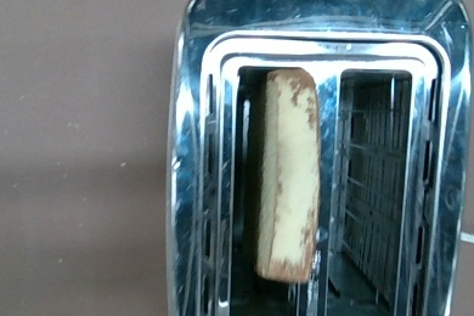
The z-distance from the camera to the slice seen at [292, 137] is 20 centimetres.
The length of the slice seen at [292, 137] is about 10 centimetres.
